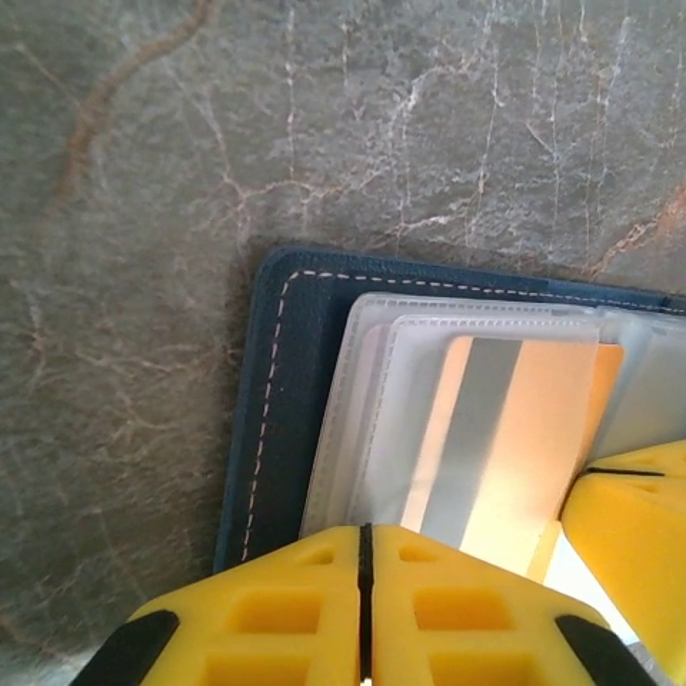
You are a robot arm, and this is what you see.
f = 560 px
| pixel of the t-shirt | No t-shirt in view |
